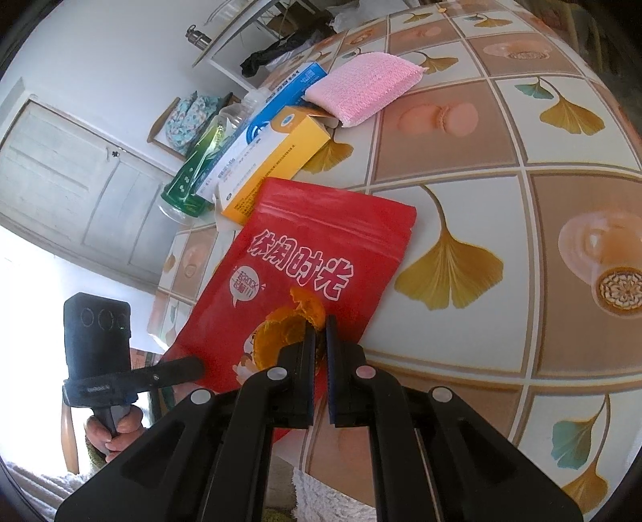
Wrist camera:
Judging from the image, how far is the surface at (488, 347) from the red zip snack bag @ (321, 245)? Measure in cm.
10.4

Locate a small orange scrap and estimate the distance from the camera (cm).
(309, 307), 11.1 cm

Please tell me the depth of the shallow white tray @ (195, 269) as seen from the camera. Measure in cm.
Not in frame

